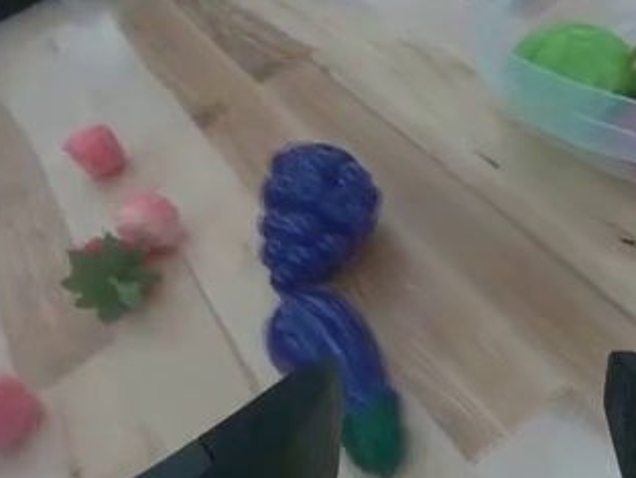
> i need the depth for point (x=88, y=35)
53 centimeters.
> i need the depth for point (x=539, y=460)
20 centimeters.
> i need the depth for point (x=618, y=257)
24 centimeters.
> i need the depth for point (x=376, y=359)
23 centimeters.
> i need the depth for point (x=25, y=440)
29 centimeters.
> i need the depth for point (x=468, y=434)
22 centimeters.
